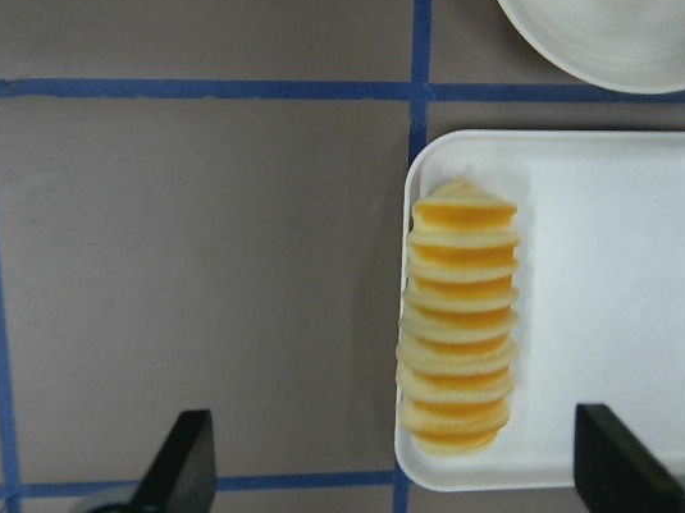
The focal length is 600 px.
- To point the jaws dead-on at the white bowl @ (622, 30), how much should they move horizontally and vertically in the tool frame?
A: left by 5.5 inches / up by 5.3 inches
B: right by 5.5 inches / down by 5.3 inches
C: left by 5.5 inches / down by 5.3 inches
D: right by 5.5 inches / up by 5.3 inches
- D
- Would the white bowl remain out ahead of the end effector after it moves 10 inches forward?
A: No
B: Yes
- A
